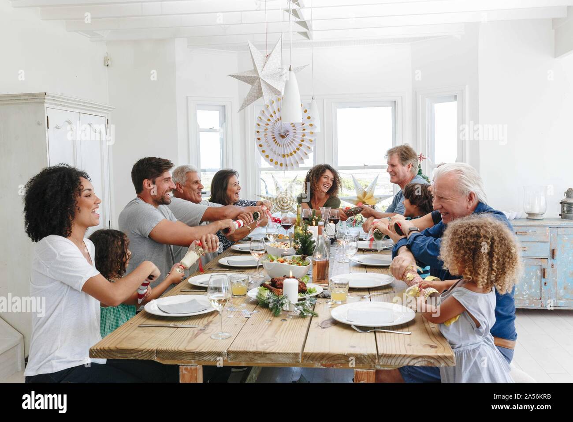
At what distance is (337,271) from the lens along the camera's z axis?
8.63 feet

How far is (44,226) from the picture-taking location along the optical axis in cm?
203

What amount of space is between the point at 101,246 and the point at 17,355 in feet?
5.90

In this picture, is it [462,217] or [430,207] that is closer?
[462,217]

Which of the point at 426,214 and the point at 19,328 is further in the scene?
the point at 19,328

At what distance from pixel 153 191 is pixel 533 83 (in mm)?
4055

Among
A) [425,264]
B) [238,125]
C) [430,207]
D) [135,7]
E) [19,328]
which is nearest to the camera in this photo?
[425,264]

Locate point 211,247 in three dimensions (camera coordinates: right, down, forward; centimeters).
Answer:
(-38, 19, 261)

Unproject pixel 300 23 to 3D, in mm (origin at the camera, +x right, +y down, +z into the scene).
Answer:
(138, -1797, 4902)

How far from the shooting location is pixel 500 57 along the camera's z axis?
517 centimetres

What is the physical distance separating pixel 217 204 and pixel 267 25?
213 centimetres

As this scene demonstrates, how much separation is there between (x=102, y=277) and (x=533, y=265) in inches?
154

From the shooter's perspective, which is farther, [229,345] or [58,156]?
[58,156]

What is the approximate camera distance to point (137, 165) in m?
2.94

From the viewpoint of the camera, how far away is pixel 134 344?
62.2 inches

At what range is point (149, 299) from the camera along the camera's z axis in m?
2.40

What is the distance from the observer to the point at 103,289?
1.95 m

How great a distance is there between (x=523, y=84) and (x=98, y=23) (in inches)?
167

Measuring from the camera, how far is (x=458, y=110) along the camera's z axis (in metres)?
5.52

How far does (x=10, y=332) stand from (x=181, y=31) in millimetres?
3245

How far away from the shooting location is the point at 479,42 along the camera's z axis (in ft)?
17.0

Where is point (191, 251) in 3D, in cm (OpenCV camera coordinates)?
(-43, 19, 235)

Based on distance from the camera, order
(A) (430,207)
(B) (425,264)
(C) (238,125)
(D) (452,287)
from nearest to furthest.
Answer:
(D) (452,287) → (B) (425,264) → (A) (430,207) → (C) (238,125)
